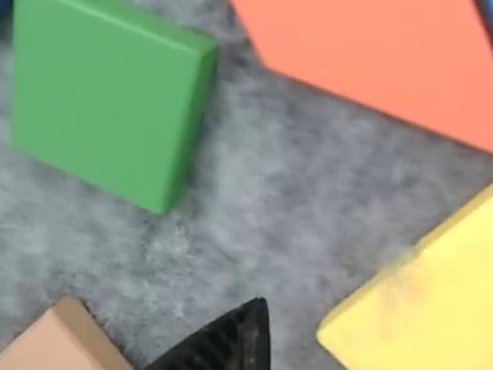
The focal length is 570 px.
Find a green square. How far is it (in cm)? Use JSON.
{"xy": [105, 83], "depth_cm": 10.6}
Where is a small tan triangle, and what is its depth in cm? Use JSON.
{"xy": [62, 356], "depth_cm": 14.0}
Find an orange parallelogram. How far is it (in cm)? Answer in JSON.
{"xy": [362, 29], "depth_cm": 9.3}
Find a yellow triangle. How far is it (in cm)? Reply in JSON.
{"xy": [488, 356], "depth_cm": 11.4}
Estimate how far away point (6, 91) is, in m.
0.123
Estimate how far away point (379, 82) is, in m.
0.096
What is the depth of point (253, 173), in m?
0.117
